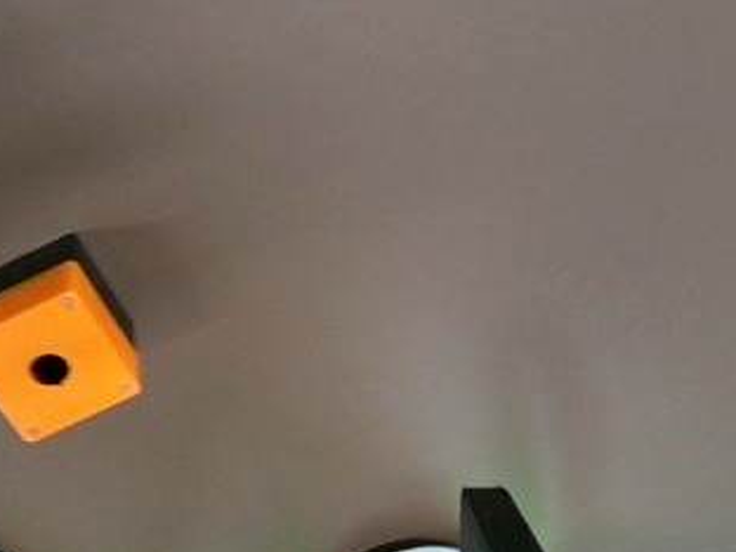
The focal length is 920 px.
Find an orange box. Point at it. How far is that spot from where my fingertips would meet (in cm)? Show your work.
Where the fingertips would meet: at (192, 503), depth ≈ 16.4 cm
Orange box: at (46, 331), depth ≈ 47.7 cm
Forward = object depth - fingertip depth = 47.7 - 16.4 = 31.3 cm
Right of the fingertips ≈ -9.7 cm
Down from the fingertips ≈ 2.4 cm
Total distance = √(forward² + right² + down²) = √(31.3² + (-9.7)² + 2.4²) = 32.9 cm
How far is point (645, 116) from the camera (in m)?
0.552
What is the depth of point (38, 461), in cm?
59.2
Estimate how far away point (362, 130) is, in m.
0.526
